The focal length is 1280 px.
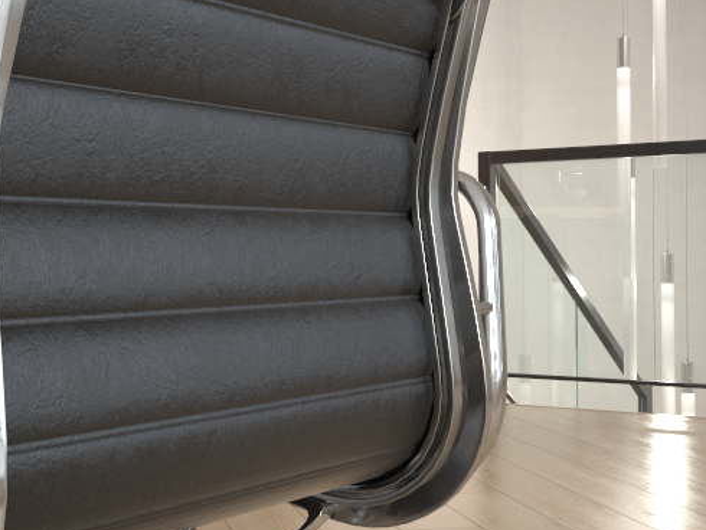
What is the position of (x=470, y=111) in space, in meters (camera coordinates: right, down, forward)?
(0.65, -0.86, 7.17)

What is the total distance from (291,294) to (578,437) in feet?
11.6

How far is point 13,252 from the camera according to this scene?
0.60 metres

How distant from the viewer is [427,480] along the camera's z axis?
954mm

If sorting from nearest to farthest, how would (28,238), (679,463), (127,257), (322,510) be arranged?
(28,238), (127,257), (322,510), (679,463)

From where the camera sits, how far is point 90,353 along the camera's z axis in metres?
0.64

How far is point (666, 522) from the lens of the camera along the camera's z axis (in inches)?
114

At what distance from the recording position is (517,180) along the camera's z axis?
5.12 meters

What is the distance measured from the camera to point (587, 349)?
4977 millimetres

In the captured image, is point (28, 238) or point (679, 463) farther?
point (679, 463)

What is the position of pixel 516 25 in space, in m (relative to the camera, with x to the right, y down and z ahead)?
(0.97, -1.43, 7.68)

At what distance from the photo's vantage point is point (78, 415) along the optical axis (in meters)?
0.62

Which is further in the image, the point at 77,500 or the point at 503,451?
the point at 503,451

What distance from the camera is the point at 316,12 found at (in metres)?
0.78

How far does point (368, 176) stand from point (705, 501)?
249 cm

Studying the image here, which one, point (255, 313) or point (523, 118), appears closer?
point (255, 313)

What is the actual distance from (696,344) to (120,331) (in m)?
4.33

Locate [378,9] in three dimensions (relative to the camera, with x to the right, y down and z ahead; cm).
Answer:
(2, -17, 84)

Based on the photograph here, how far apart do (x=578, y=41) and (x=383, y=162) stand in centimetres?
717

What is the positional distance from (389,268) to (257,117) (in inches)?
7.1

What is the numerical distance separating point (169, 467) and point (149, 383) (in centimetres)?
5

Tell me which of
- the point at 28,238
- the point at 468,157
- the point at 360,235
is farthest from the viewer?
the point at 468,157

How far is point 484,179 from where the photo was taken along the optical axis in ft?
17.0
